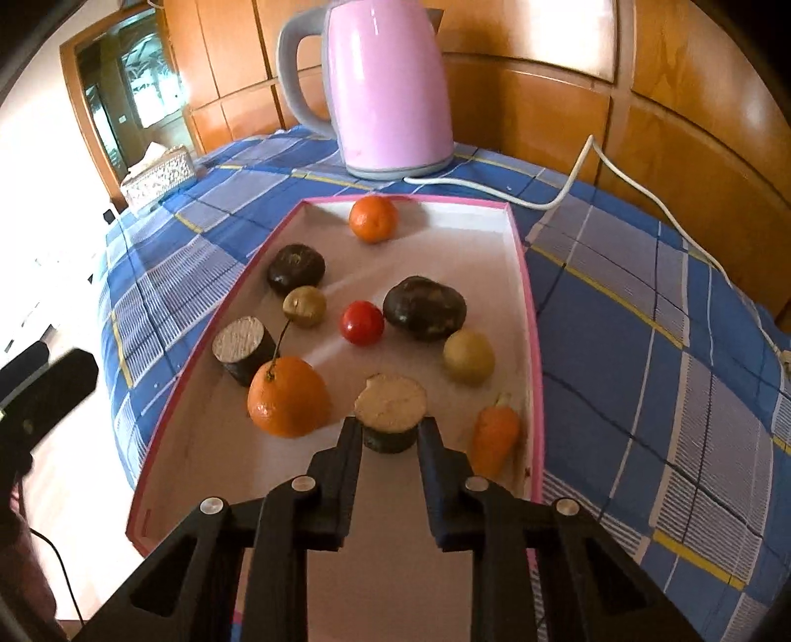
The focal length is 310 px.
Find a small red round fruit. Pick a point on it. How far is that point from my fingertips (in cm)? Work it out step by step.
Where the fingertips would meet: pixel (391, 428), depth ≈ 12.9 cm
Small red round fruit: pixel (361, 319), depth ≈ 16.8 cm
Forward = object depth - fingertip depth = 16.8 - 12.9 = 3.9 cm
Right of the fingertips ≈ -1.6 cm
Down from the fingertips ≈ -5.0 cm
Straight-line distance = √(forward² + right² + down²) = √(3.9² + (-1.6)² + (-5.0)²) = 6.5 cm
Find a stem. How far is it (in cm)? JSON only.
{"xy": [270, 375], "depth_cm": 13.4}
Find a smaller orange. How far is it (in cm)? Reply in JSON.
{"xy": [374, 215], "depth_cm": 21.9}
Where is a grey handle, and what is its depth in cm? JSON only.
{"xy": [306, 116], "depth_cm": 28.5}
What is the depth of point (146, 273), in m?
0.287
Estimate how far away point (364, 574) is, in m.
0.109
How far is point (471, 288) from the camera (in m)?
0.202
